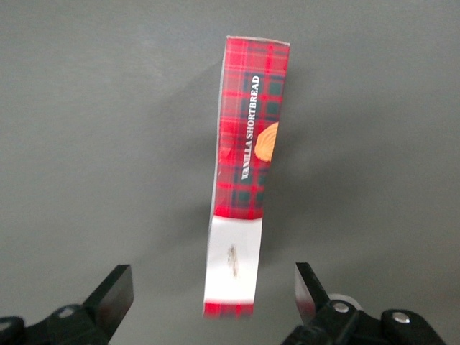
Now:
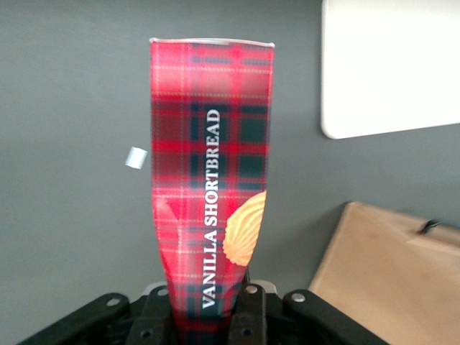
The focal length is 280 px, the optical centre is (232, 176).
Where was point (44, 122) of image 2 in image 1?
[85, 141]
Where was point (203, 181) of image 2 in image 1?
moved
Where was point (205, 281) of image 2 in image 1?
moved
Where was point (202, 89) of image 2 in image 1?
moved
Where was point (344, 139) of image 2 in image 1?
out of view
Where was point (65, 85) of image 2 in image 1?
[105, 69]
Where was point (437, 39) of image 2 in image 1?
out of view
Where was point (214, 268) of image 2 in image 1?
moved
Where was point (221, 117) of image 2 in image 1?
moved
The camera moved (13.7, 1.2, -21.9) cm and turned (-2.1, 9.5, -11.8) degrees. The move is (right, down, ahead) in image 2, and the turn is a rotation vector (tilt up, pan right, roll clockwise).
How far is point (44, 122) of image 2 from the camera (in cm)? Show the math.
In image 1: (85, 141)
Lens distortion: small
With the camera's turn undone = (85, 141) rotated by (2.1, -9.5, 11.8) degrees = (32, 88)
Parallax in y = 88 − 122 = -34 px
Pixels from centre = 88 − 176 = -88 px
Depth = (focal length × move down − pixels from centre × move ahead) ÷ parallax = (280 × 1.2 − (-88) × (-21.9)) ÷ (-34) = (336 − 1927.2) ÷ (-34) = -1591.2 ÷ (-34) = 46.8 cm
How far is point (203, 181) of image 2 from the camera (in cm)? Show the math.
In image 1: it moved, so can't triangulate
Depth by eye ≈ 9.1 cm
